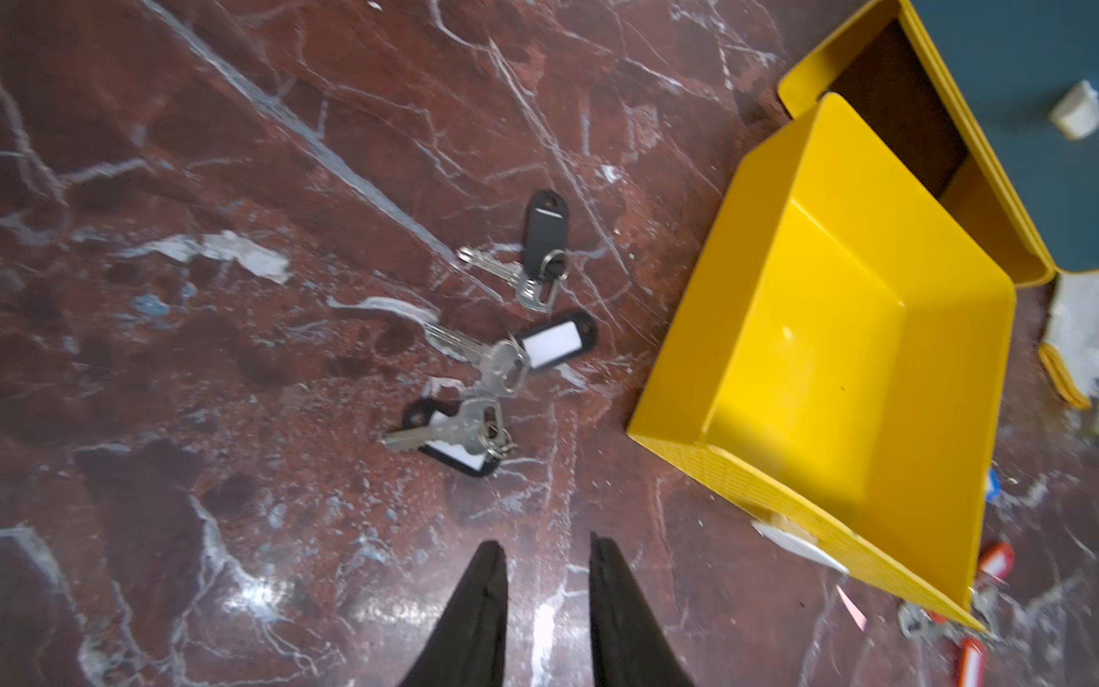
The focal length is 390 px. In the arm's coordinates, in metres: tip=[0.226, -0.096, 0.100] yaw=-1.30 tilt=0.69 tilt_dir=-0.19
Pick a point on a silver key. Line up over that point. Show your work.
Silver key: pixel (509, 270)
Spot straight below the gripper: (478, 484)
Error right in the picture ≈ 0.013 m
Error up in the picture ≈ 0.098 m
Picture right, in the arm's axes = (cos(yaw), sin(yaw)) = (cos(-1.30), sin(-1.30)) = (0.267, -0.964)
Picture up, in the arm's axes = (-sin(yaw), cos(yaw)) = (0.964, 0.267)
Move = error right * picture right + error up * picture up = 0.013 * (0.267, -0.964) + 0.098 * (0.964, 0.267) = (0.098, 0.014) m
Target = tip + move = (0.226, -0.096) + (0.098, 0.014) = (0.324, -0.082) m
Distance to move = sqrt(0.098^2 + 0.014^2) = 0.099 m
Lined up already (within 0.02 m)? 0.099 >= 0.02, so no
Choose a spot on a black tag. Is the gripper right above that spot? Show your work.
Black tag: pixel (547, 210)
Spot straight below the gripper: (478, 484)
Error right in the picture ≈ 0.033 m
Error up in the picture ≈ 0.130 m
Picture right, in the arm's axes = (cos(yaw), sin(yaw)) = (cos(-1.30), sin(-1.30)) = (0.267, -0.964)
Picture up, in the arm's axes = (-sin(yaw), cos(yaw)) = (0.964, 0.267)
Move = error right * picture right + error up * picture up = 0.033 * (0.267, -0.964) + 0.130 * (0.964, 0.267) = (0.134, 0.003) m
Target = tip + move = (0.226, -0.096) + (0.134, 0.003) = (0.360, -0.093) m
Distance to move = sqrt(0.134^2 + 0.003^2) = 0.134 m
Lined up (within 0.02 m)? 0.134 >= 0.02, so no
